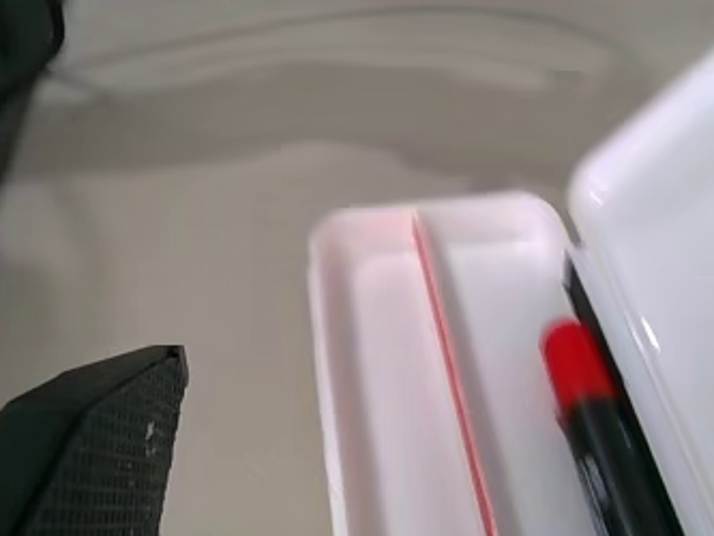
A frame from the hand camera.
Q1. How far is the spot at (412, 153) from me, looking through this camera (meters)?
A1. 0.337

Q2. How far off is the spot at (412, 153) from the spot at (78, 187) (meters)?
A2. 0.134

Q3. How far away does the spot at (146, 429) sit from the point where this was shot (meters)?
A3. 0.089

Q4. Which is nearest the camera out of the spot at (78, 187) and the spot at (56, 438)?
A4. spot at (56, 438)

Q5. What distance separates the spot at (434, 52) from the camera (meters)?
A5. 0.383

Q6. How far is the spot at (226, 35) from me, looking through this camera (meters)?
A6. 0.409

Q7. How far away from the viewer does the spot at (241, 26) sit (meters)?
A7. 0.414

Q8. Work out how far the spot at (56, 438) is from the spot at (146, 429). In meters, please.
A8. 0.019

